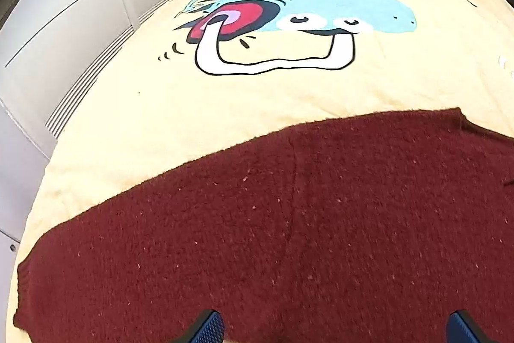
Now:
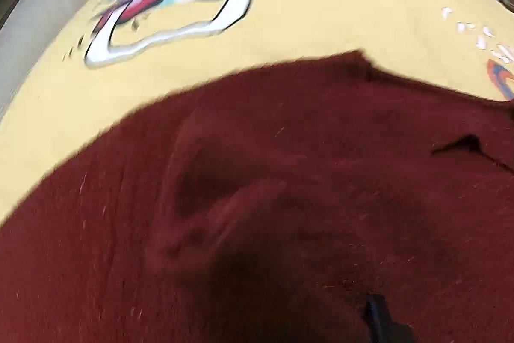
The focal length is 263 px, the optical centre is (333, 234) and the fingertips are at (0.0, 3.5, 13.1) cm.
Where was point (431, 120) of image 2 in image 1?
[501, 162]
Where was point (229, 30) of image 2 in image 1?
[347, 70]
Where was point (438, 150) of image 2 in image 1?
[507, 184]
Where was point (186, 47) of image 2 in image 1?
[312, 76]
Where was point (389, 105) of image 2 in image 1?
[475, 150]
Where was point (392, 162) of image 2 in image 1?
[479, 192]
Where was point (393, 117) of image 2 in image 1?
[478, 159]
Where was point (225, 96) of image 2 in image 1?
[374, 131]
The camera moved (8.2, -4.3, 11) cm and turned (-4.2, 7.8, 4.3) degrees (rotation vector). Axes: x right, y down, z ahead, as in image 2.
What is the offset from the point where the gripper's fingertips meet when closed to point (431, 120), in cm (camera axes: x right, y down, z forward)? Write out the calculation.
Same point in image 1: (501, 162)
Lens distortion: too large to triangulate
Depth by eye ~ 16.2 cm
Right of the camera ~ 6.8 cm
Down from the camera ~ -7.9 cm
From the fingertips = (right, down, depth) - fingertips = (6.8, -7.9, 16.2) - (0.0, 3.5, 13.1) = (6.8, -11.4, 3.1) cm
Between the fingers? no
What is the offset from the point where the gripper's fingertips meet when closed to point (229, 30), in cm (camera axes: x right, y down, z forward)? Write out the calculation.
Same point in image 1: (347, 70)
Lens distortion: too large to triangulate
Depth by eye ~ 18.2 cm
Right of the camera ~ -10.0 cm
Down from the camera ~ -19.6 cm
From the fingertips = (right, down, depth) - fingertips = (-10.0, -19.6, 18.2) - (0.0, 3.5, 13.1) = (-10.0, -23.1, 5.1) cm
Between the fingers? no
